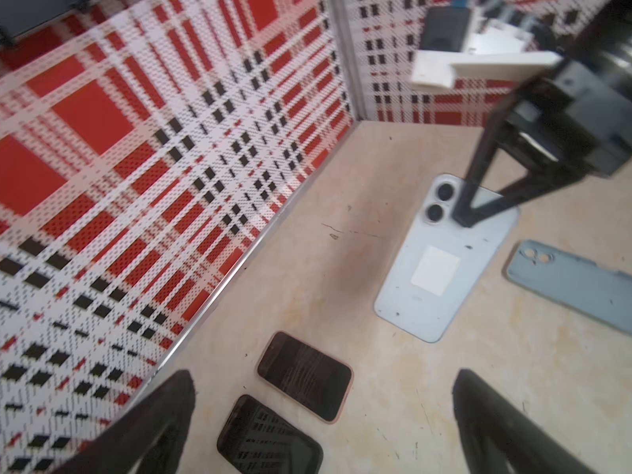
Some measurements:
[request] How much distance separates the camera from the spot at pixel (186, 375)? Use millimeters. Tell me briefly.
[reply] Maybe 102 mm.
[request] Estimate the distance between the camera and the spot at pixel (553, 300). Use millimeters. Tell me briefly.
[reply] Maybe 350 mm.
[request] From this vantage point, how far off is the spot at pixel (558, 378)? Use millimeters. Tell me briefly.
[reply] It's 306 mm away.
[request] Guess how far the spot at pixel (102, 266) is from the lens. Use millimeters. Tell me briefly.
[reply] The camera is 439 mm from the spot at pixel (102, 266).
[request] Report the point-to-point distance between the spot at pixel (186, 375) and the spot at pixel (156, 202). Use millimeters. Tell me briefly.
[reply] Around 454 mm, point to point.
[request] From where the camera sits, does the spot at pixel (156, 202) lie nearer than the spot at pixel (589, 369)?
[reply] No
